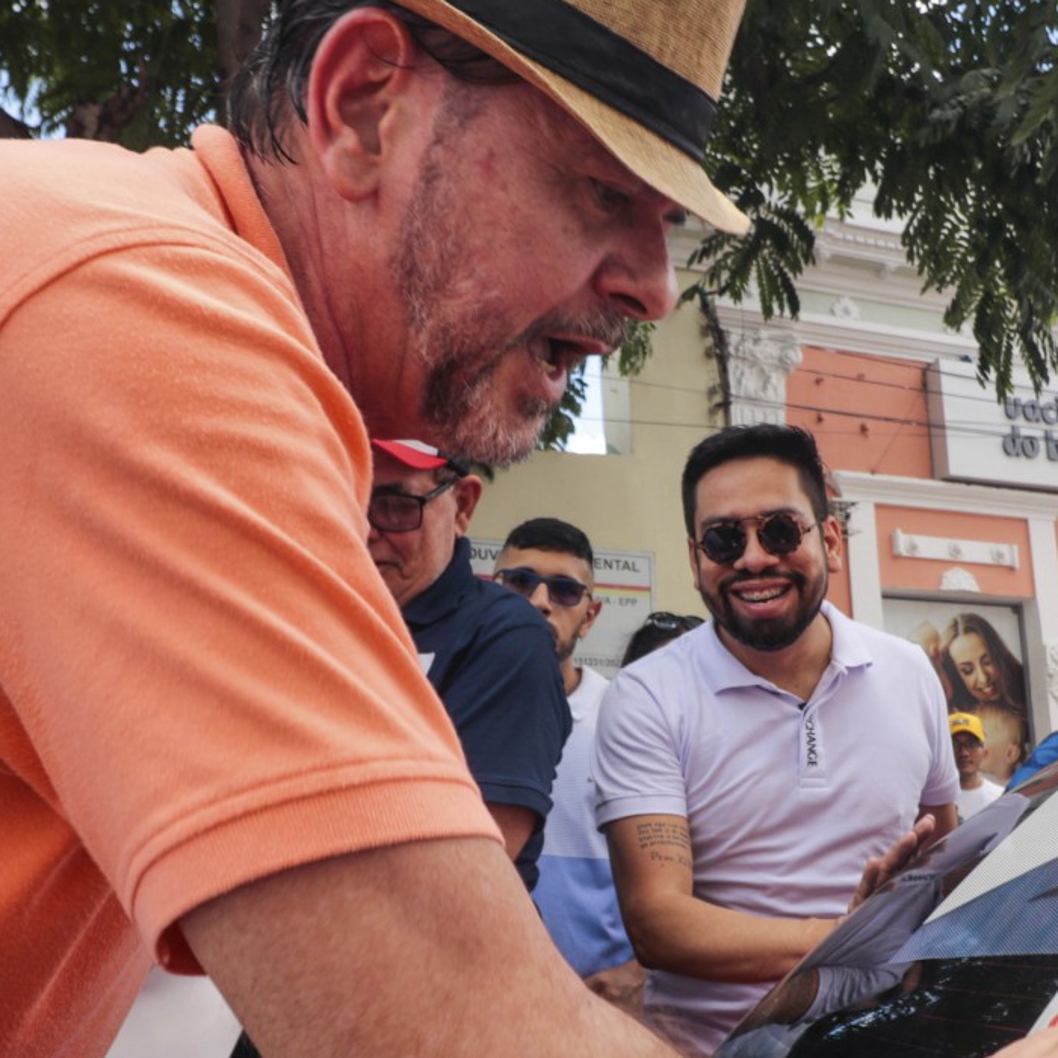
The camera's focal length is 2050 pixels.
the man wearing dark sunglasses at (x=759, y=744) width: 0.42 m
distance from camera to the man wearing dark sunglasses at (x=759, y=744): 2.45 m
